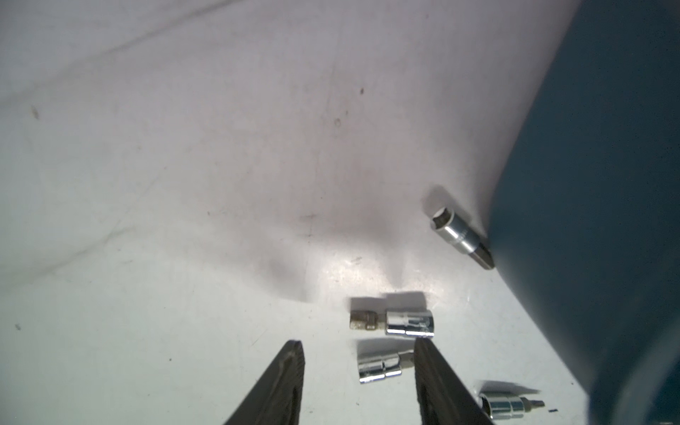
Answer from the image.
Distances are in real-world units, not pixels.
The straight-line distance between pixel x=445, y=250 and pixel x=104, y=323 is 158 mm.
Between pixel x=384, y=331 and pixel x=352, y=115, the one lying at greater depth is pixel x=384, y=331.
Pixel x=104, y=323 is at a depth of 110 mm.
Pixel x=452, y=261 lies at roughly 104 mm from the camera.
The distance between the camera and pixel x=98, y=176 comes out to 85 mm.
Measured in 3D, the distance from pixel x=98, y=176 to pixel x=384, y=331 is 131 mm.
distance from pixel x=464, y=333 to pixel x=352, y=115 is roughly 112 mm
